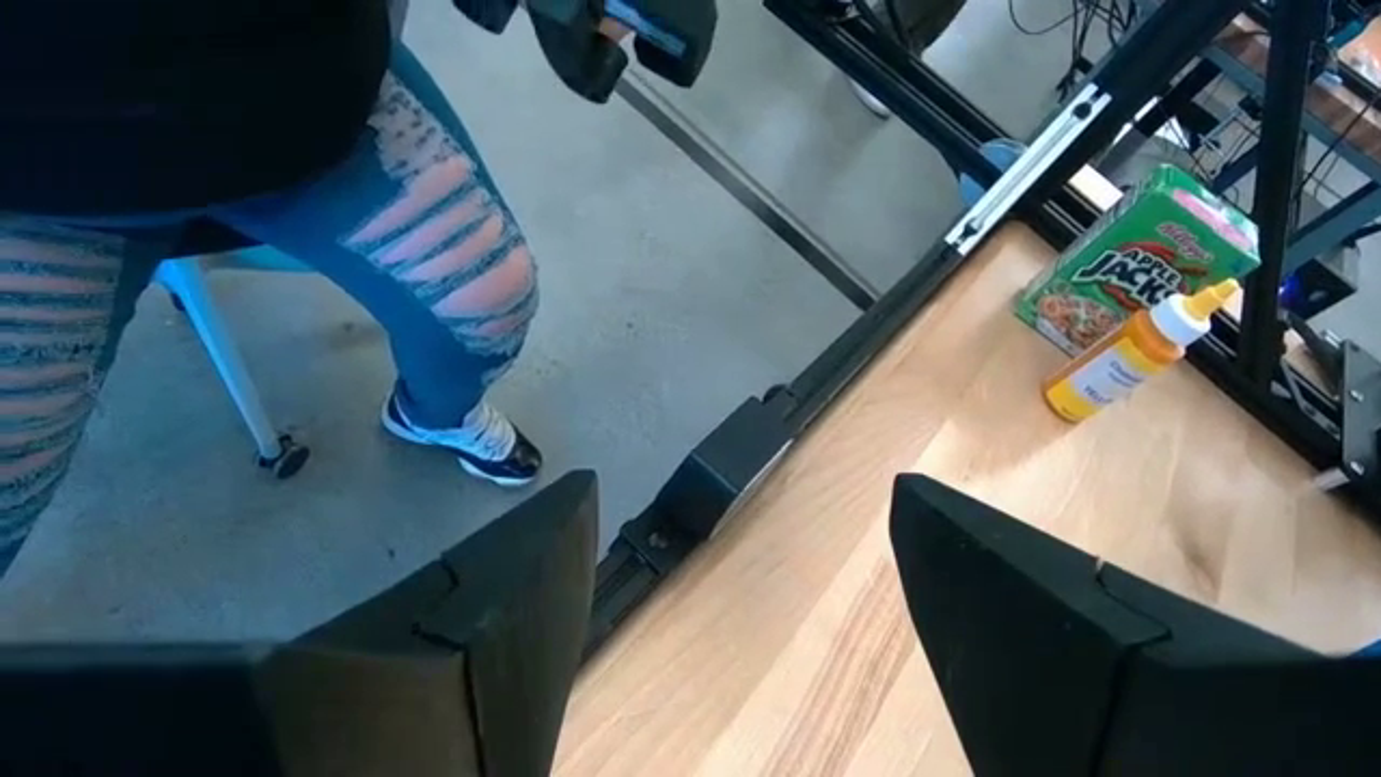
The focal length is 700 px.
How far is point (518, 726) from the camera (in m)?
0.072
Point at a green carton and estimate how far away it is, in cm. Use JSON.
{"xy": [1168, 244], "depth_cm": 42.1}
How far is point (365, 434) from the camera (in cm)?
117.0
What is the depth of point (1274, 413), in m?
0.535
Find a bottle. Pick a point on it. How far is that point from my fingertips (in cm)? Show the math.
Where the fingertips would meet: pixel (755, 505), depth ≈ 10.9 cm
Bottle: pixel (1138, 348), depth ≈ 40.3 cm
Forward = object depth − fingertip depth = 40.3 − 10.9 = 29.4 cm
Right of the fingertips ≈ 25.0 cm
Down from the fingertips ≈ -4.0 cm
Total distance = √(forward² + right² + down²) = √(29.4² + 25.0² + (-4.0)²) = 38.8 cm
